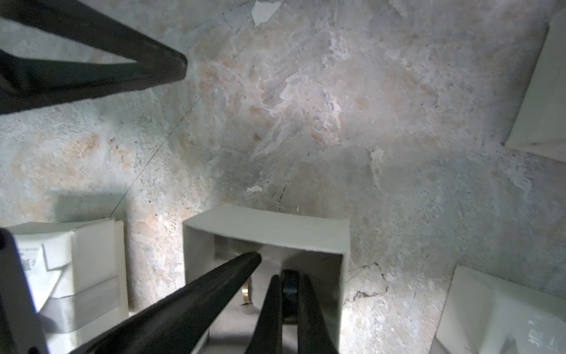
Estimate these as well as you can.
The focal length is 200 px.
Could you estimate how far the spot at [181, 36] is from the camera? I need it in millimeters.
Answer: 143
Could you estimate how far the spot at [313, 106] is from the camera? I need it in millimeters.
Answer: 130
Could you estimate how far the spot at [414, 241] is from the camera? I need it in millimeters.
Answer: 122
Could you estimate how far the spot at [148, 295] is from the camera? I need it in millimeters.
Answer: 148
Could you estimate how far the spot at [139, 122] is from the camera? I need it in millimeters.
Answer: 149
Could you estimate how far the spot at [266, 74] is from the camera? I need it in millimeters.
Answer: 134
